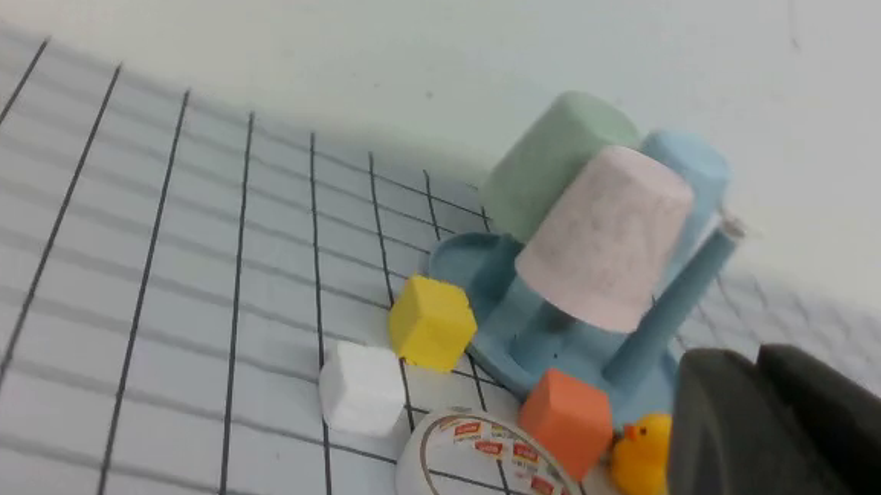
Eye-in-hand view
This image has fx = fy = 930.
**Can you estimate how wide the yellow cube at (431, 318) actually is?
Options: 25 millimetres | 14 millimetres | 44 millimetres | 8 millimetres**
44 millimetres

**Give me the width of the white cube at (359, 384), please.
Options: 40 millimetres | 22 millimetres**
40 millimetres

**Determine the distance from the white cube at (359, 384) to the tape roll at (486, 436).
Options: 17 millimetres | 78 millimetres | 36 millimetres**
78 millimetres

